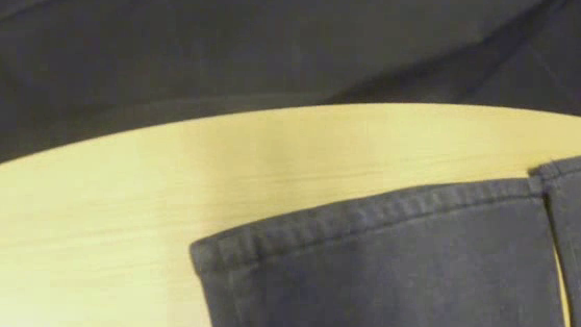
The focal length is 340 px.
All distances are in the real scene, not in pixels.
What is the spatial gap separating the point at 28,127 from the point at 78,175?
710 millimetres

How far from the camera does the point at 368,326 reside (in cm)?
14.2

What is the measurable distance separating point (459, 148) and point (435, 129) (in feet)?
0.069

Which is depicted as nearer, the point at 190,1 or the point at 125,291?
the point at 125,291

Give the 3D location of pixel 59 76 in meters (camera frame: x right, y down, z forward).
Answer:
(-0.471, -0.243, 0.560)

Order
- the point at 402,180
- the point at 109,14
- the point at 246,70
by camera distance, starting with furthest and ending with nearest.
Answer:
the point at 246,70
the point at 109,14
the point at 402,180

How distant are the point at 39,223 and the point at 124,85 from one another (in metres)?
0.581

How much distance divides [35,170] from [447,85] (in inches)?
36.24

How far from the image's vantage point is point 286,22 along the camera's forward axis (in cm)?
59.8

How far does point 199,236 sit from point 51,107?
28.23 inches

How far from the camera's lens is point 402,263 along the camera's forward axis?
16.1 cm

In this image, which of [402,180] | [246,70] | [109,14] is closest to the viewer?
[402,180]

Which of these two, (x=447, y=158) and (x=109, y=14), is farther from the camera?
(x=109, y=14)

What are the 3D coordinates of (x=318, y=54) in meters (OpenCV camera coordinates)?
(0.064, -0.273, 0.689)

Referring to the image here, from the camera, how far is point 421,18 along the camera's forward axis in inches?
23.99

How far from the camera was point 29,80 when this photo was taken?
0.531m

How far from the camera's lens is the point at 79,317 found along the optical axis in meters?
0.133

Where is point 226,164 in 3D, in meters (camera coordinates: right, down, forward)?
(-0.036, 0.000, 0.186)

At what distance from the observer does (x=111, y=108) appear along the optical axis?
0.696m

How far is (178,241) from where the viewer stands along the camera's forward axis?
160mm

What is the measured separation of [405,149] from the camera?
7.72 inches

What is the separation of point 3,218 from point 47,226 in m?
0.046

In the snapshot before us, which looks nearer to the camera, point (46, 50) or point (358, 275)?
point (358, 275)
